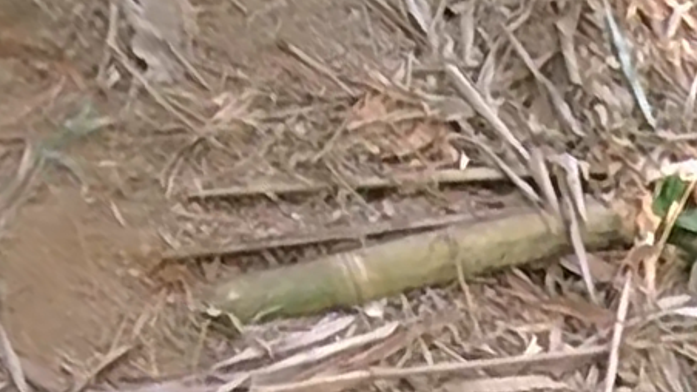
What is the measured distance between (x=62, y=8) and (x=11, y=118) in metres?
0.182

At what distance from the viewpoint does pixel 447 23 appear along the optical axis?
4.374 feet

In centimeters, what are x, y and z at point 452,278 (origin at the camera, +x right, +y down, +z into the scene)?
(12.5, 9.9, 112.2)

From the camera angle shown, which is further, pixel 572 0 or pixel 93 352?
pixel 572 0

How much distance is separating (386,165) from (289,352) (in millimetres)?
272

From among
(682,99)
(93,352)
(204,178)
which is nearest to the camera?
(93,352)

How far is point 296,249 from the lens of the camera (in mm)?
1114

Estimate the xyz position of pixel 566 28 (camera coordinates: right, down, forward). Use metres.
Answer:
(0.311, -0.238, 1.336)

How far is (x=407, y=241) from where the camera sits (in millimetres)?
1128

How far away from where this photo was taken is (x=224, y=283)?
109.7 centimetres

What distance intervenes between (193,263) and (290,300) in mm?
118

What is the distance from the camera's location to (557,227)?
3.795ft

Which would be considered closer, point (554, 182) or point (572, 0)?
point (554, 182)

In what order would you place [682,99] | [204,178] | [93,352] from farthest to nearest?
[682,99]
[204,178]
[93,352]

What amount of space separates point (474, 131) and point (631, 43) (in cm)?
28.8

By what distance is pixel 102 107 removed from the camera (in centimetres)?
122.3

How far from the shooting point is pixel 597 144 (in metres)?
1.229

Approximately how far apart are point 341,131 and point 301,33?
171mm

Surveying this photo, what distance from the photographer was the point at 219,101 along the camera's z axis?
1199 mm

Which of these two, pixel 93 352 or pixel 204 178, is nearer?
pixel 93 352

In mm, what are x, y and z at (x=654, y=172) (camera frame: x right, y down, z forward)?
(395, -32, 1191)

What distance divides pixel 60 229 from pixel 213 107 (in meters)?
0.244

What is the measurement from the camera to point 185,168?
3.793 feet
